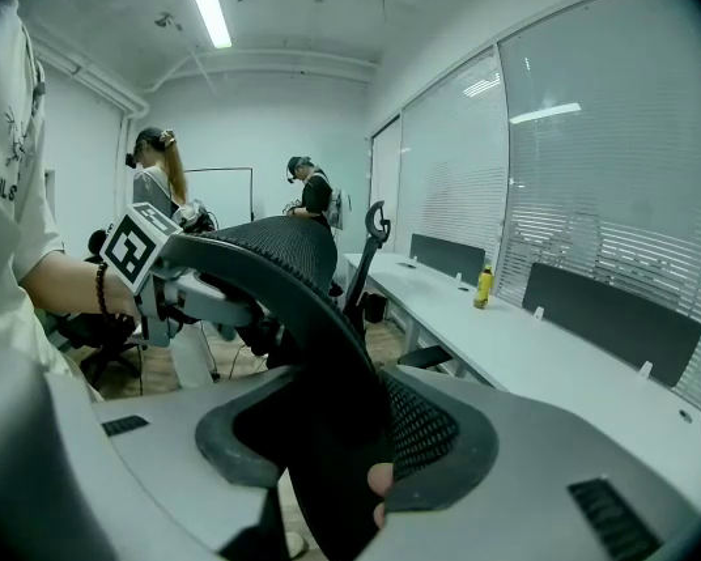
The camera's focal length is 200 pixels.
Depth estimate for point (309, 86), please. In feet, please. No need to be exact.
about 7 ft
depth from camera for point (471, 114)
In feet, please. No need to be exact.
about 3 ft
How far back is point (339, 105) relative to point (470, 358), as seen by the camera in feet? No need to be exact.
about 6 ft
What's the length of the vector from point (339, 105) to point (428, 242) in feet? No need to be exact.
about 9 ft
